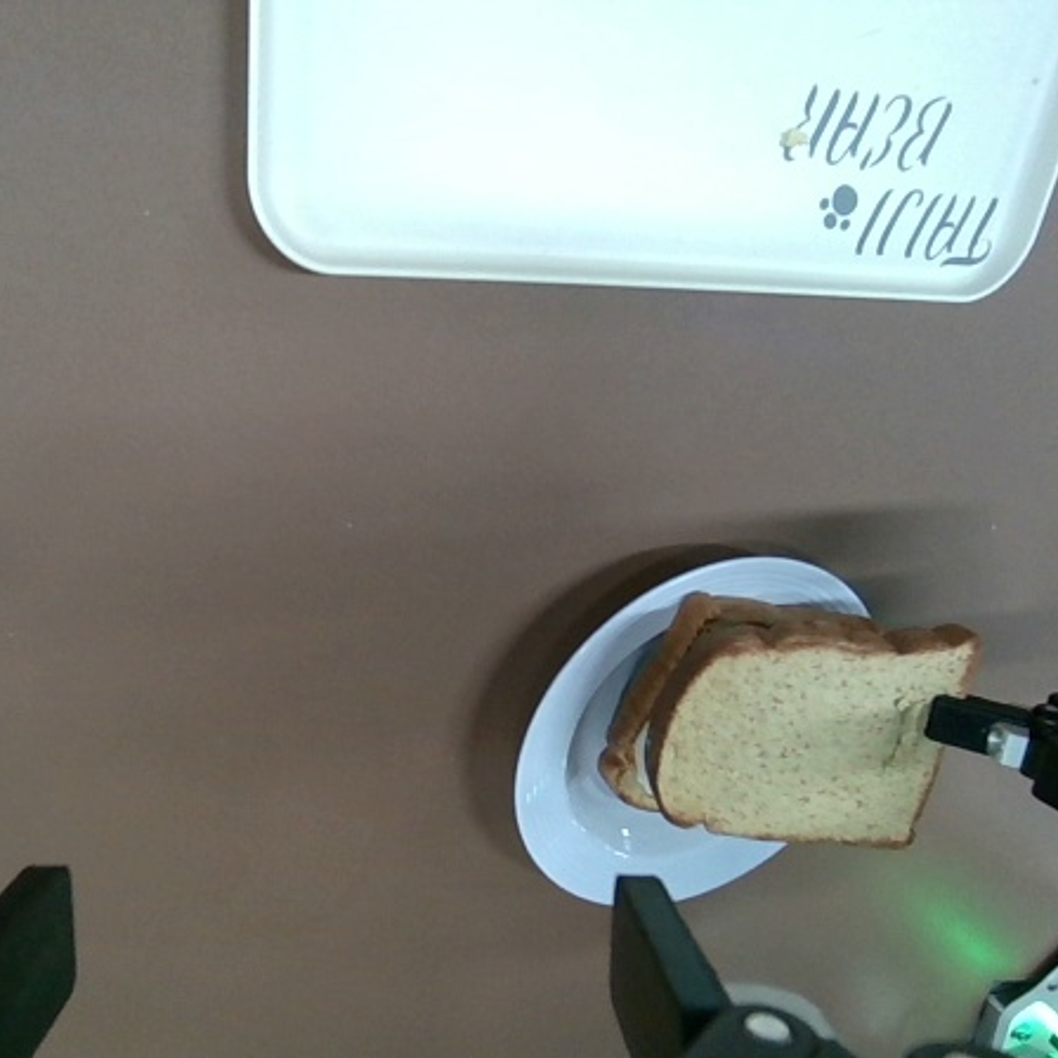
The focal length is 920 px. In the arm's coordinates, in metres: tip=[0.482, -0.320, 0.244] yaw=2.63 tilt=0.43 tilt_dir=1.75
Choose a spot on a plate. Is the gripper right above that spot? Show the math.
Plate: at (801, 147)
Going straight down, the gripper lands at: (204, 495)
Error right in the image: about 0.270 m
Error up in the image: about 0.131 m
Image right, in the arm's axes = (cos(yaw), sin(yaw)) = (cos(2.63), sin(2.63)) = (-0.872, 0.490)
Image up, in the arm's axes = (-sin(yaw), cos(yaw)) = (-0.490, -0.872)
Move = error right * image right + error up * image up = 0.270 * (-0.872, 0.490) + 0.131 * (-0.490, -0.872) = (-0.300, 0.018) m
New position = tip + move = (0.482, -0.320) + (-0.300, 0.018) = (0.182, -0.302) m
Distance to move = sqrt((-0.300)^2 + 0.018^2) = 0.301 m
Lined up (within 0.02 m)? 0.301 >= 0.02, so no
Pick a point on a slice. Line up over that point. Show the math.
Slice: at (785, 726)
Going straight down, the gripper lands at: (204, 495)
Error right in the image: about 0.258 m
Error up in the image: about -0.126 m
Image right, in the arm's axes = (cos(yaw), sin(yaw)) = (cos(2.63), sin(2.63)) = (-0.872, 0.490)
Image up, in the arm's axes = (-sin(yaw), cos(yaw)) = (-0.490, -0.872)
Move = error right * image right + error up * image up = 0.258 * (-0.872, 0.490) + (-0.126) * (-0.490, -0.872) = (-0.163, 0.236) m
New position = tip + move = (0.482, -0.320) + (-0.163, 0.236) = (0.319, -0.084) m
Distance to move = sqrt((-0.163)^2 + 0.236^2) = 0.287 m
Lined up before the move (within 0.02 m)? 0.287 >= 0.02, so no
